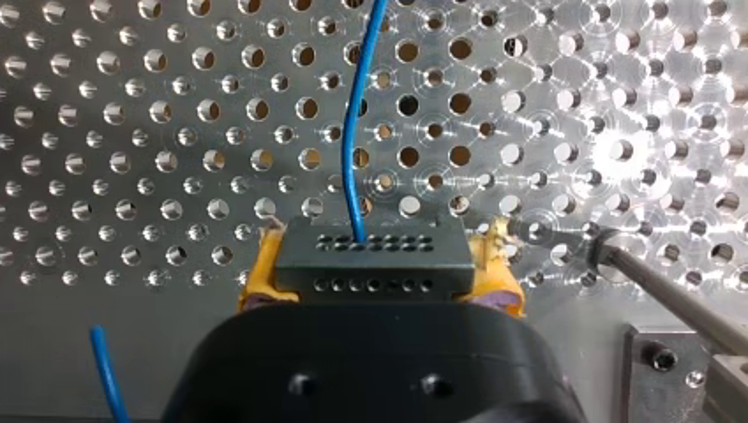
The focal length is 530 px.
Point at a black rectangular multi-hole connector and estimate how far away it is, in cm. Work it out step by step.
Position in the image: (411, 261)
Opposite edges: (277, 259), (471, 259)
Size in pixels = 471 - 277 = 194 px
True size ≈ 4.2 cm
Distance from the camera = focal length * true size / size in pixels = 530 * 4.2 / 194 = 11.5 cm
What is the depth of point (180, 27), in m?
0.209
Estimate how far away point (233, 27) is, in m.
0.208
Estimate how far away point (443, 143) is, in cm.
20.8
